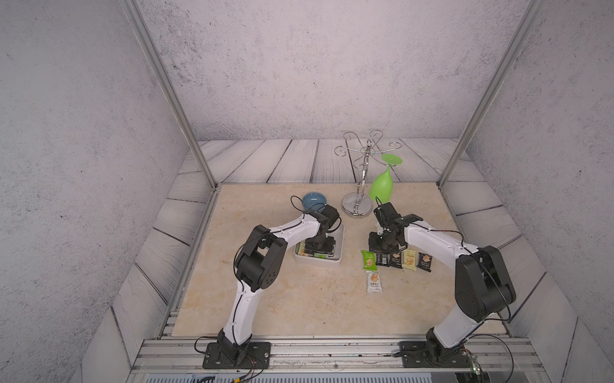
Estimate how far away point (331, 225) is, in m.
0.84
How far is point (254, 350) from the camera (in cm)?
75.4
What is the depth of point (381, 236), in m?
0.80
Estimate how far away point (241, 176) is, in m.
1.24
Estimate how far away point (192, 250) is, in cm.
104.3
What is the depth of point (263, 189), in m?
1.23
